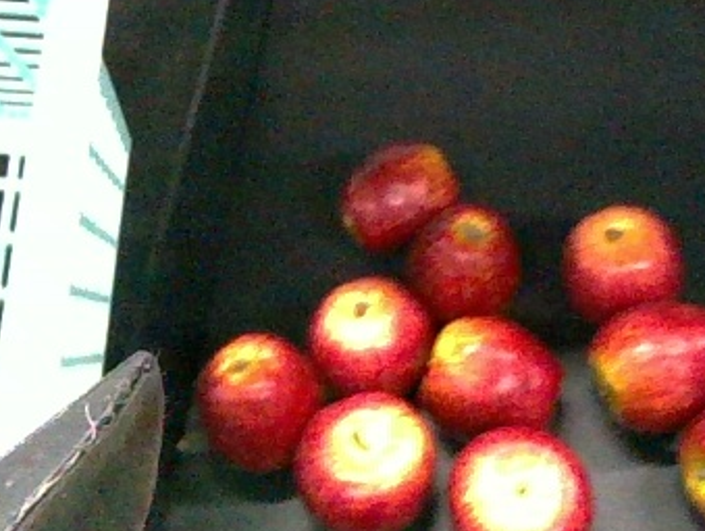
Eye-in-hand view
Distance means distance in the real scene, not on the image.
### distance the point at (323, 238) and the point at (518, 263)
about 15.6cm

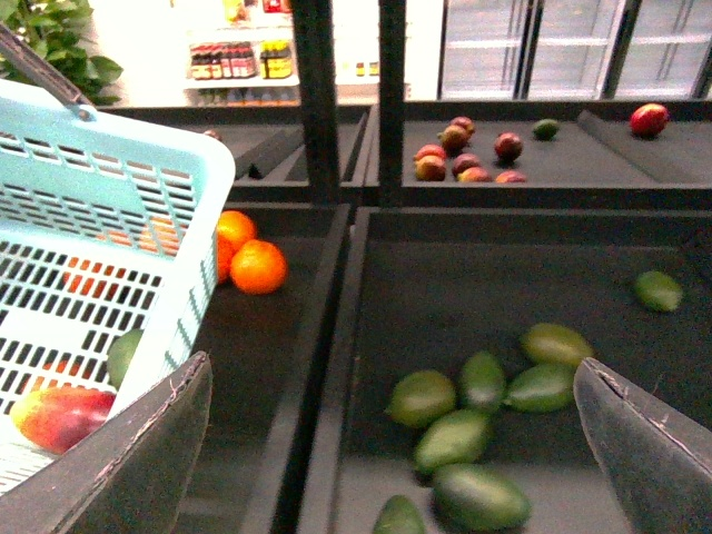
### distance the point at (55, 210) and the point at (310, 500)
about 37.5cm

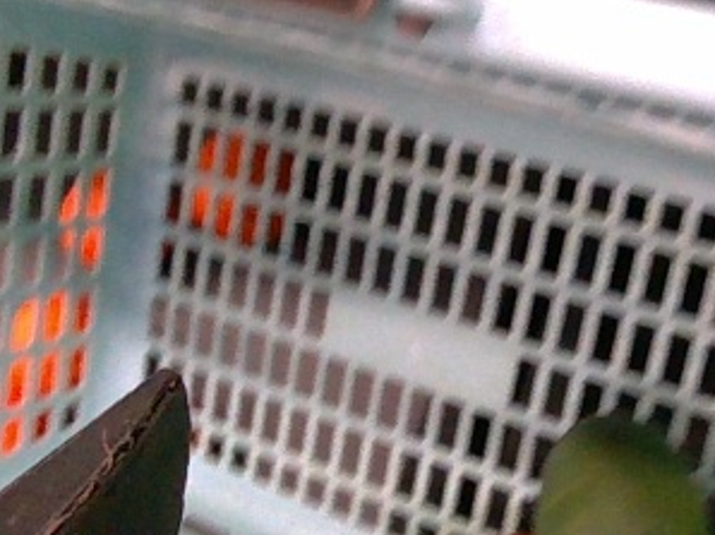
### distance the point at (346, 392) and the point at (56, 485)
about 33.9cm

